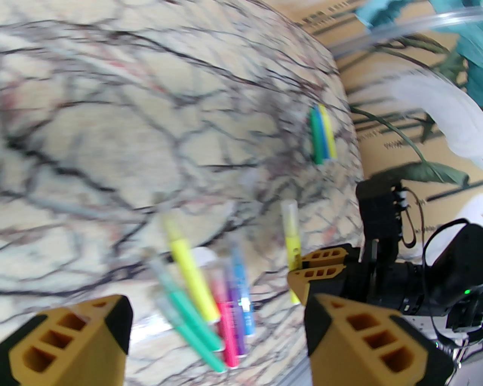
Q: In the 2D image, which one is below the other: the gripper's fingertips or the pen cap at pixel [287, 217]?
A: In the 2D image, the gripper's fingertips are below the pen cap at pixel [287, 217].
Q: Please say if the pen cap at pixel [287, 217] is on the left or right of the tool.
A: The pen cap at pixel [287, 217]? right.
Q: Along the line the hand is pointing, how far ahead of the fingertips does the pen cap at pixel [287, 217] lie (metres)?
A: Around 0.131 m to go.
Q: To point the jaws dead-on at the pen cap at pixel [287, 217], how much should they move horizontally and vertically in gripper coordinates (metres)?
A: Move the gripper 0.076 m to the right and 0.052 m down.
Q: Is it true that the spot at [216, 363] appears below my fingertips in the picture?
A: Yes.
